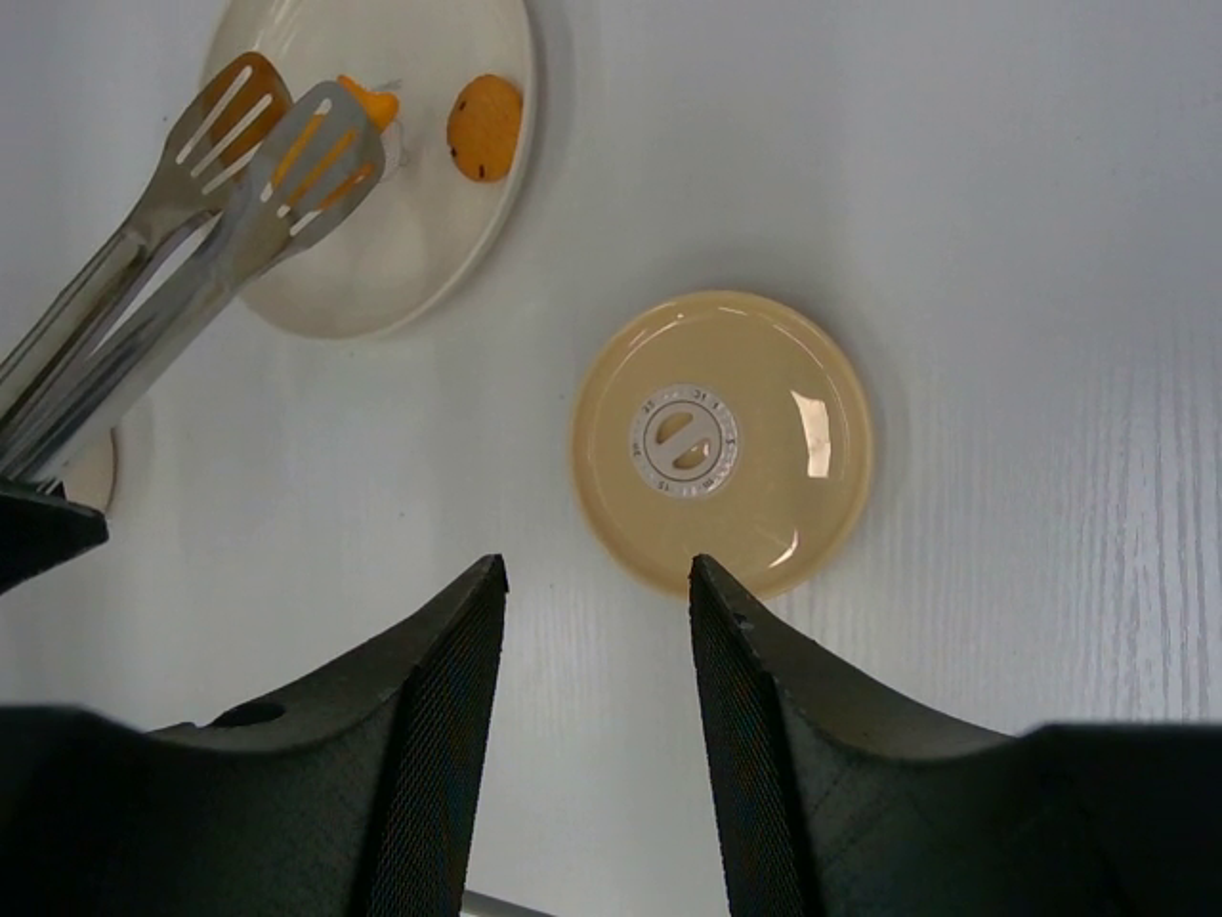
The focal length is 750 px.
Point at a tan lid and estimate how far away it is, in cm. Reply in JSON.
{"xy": [722, 444], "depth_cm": 27.6}
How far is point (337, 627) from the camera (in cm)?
37.4
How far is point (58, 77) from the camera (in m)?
0.46
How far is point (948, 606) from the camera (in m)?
0.26
